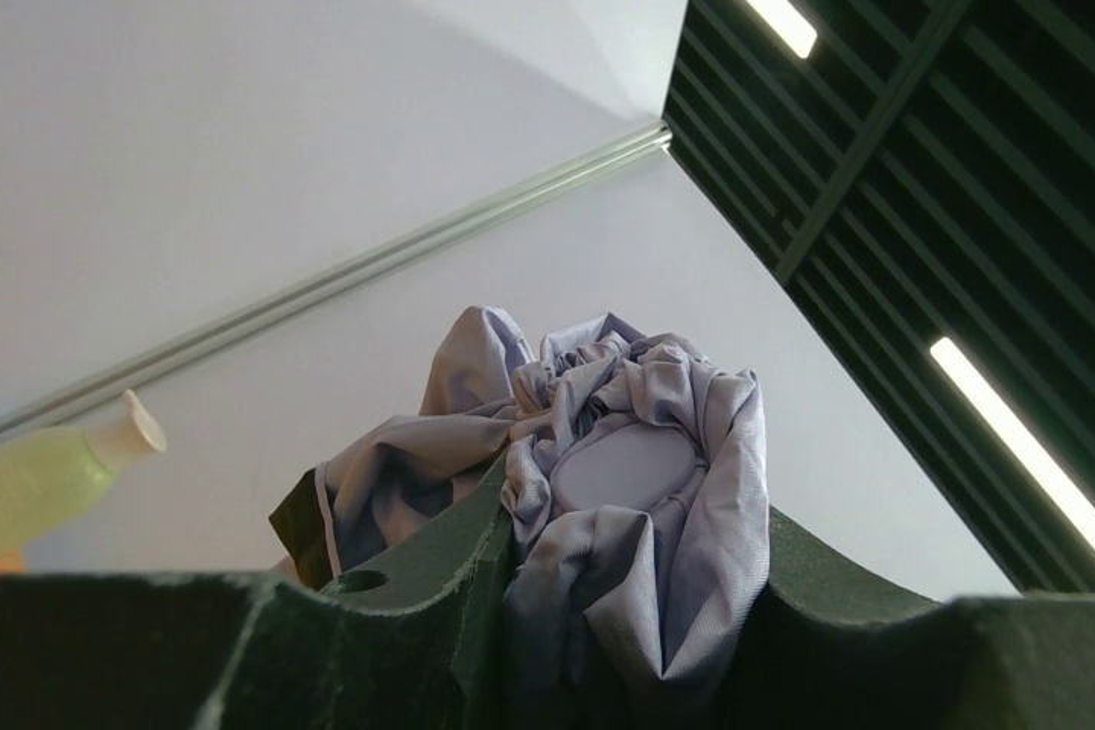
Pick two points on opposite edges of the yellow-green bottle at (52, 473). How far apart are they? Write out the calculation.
Actual span ≈ 8.1 cm
Opposite edges: (33, 433), (73, 517)
Span in the image = sqrt((73 - 33)^2 + (517 - 433)^2) = 93 px
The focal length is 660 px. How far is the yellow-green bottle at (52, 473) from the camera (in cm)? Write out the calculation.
Distance from the camera = focal length * actual span / span in the image = 660 * 8.1 / 93 = 57.5 cm
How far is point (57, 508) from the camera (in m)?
0.577
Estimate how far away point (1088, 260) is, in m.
1.667
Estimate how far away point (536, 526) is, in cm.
10.1
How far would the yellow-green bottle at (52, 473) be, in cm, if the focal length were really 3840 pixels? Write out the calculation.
Distance from the camera = focal length * actual span / span in the image = 3840 * 8.1 / 93 = 334.5 cm
